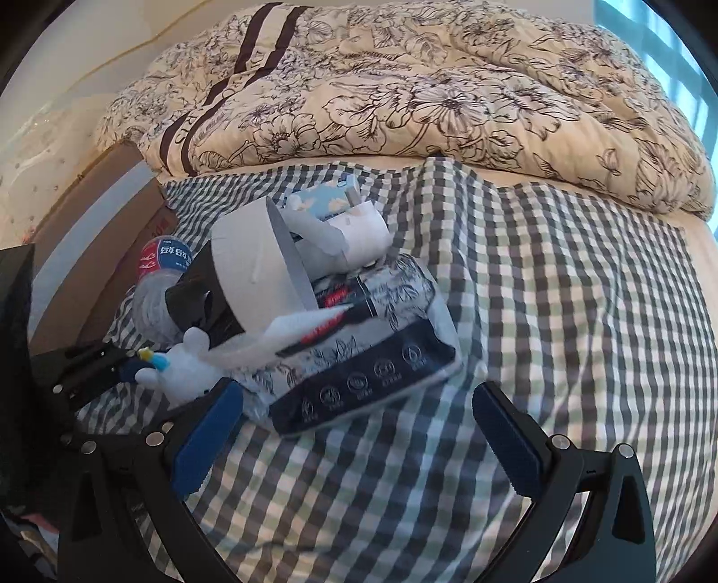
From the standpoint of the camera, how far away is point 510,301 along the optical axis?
0.563 feet

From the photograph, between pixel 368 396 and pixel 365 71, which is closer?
pixel 368 396

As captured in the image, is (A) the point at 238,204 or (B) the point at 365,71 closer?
(A) the point at 238,204

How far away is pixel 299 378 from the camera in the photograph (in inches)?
5.55

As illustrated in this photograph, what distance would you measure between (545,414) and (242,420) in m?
0.185

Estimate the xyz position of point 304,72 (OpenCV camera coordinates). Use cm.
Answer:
(-12.3, -51.4, 45.5)

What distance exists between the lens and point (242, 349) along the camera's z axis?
11.8 centimetres

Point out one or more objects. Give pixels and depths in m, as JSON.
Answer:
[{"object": "floral quilt", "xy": [426, 89], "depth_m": 0.250}, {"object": "checked sheet", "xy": [560, 277], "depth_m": 0.164}]

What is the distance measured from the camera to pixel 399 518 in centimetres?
11.0

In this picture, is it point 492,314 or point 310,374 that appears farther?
point 492,314

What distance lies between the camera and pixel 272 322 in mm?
115

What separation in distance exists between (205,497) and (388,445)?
129mm

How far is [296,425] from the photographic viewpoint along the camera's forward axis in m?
0.139

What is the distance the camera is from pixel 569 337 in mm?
142

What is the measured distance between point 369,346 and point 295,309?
4.5 centimetres

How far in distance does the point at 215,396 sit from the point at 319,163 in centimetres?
31.4

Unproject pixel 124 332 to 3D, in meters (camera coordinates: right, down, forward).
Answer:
(-0.242, 0.032, 0.210)

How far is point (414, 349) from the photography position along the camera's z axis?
0.139 meters
